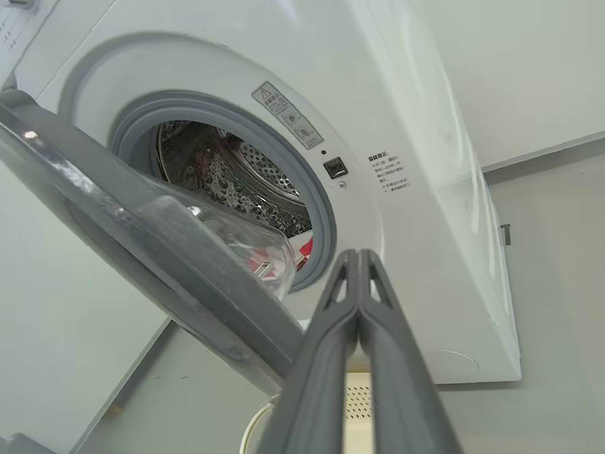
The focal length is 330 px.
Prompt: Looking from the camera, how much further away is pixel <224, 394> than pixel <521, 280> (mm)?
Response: 261

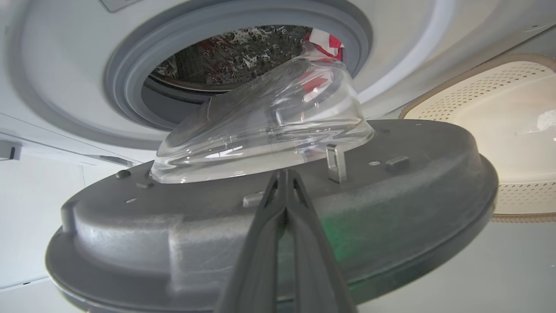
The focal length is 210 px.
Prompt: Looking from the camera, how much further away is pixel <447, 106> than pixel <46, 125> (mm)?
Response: 141

